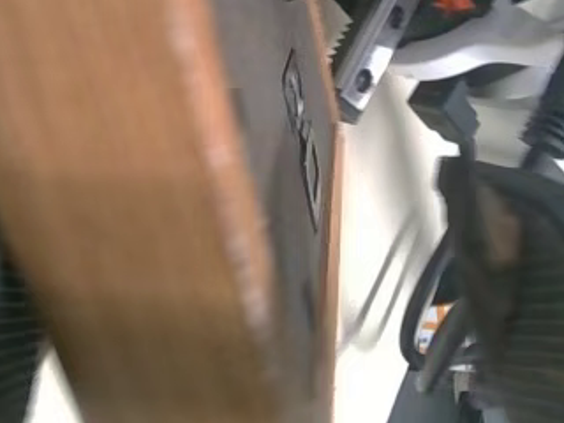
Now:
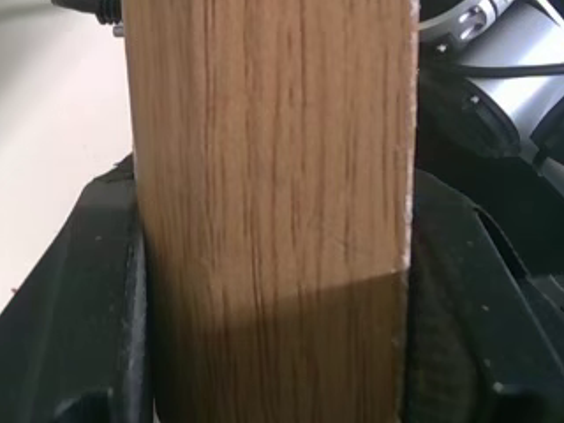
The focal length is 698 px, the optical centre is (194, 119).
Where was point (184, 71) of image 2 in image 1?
moved
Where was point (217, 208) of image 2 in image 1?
moved
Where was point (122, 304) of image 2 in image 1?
on the gripper
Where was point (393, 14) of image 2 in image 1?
moved
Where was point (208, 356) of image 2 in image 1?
moved
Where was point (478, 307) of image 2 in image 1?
on the gripper
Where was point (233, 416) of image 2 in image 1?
moved
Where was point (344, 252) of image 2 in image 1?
moved
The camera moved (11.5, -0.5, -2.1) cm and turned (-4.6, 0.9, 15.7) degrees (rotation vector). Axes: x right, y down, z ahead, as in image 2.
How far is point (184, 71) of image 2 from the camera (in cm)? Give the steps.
In image 1: it moved, so can't triangulate
Depth by eye ≈ 7.0 cm
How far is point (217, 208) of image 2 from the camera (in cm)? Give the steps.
In image 1: it moved, so can't triangulate
Depth by eye ≈ 7.0 cm
